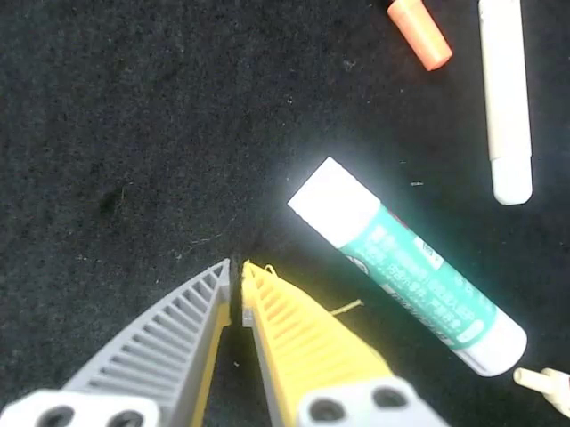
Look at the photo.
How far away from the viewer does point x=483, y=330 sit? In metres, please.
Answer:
about 0.118 m
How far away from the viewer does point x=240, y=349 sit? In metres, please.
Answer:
about 0.129 m
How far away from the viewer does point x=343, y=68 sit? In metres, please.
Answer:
about 0.141 m
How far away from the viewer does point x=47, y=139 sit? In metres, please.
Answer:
about 0.135 m
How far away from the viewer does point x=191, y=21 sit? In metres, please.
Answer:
about 0.139 m
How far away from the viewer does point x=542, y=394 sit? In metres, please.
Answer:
about 0.137 m
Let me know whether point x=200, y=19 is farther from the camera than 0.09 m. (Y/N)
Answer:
Y
